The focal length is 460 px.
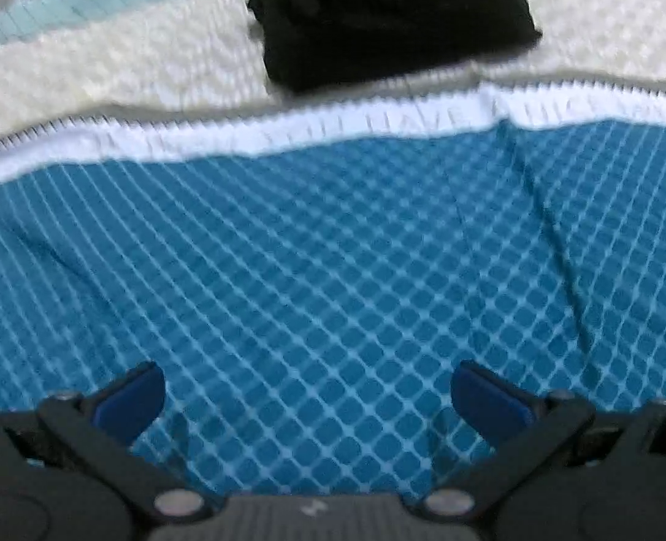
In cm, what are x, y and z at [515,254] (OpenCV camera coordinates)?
(8.8, -0.7, 20.9)

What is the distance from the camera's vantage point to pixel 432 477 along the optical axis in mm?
164

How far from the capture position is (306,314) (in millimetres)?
203

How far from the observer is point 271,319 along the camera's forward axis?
0.668 ft

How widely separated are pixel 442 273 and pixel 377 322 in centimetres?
3.9

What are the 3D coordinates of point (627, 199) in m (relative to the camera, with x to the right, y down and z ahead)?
(0.166, -0.039, 0.217)

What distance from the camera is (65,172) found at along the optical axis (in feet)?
0.883

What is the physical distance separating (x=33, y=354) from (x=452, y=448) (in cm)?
20.6

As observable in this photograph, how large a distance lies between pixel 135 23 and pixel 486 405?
1.678 ft

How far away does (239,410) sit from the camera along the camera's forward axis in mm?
178

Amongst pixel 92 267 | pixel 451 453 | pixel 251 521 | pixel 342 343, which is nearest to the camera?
pixel 251 521

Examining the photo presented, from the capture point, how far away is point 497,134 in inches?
10.22

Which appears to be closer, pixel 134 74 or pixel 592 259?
pixel 592 259

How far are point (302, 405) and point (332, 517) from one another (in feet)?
0.404

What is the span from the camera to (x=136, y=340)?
0.651ft

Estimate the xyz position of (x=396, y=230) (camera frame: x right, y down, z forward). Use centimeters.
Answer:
(3.2, -2.0, 22.6)

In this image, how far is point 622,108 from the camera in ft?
0.855

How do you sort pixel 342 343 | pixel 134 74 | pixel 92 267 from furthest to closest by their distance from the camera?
pixel 134 74
pixel 92 267
pixel 342 343

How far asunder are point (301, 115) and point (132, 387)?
9.02 inches

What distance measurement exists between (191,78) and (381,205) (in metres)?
0.201

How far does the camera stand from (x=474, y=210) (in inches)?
8.97

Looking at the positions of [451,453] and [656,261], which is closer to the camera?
[451,453]

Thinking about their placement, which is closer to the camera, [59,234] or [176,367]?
[176,367]
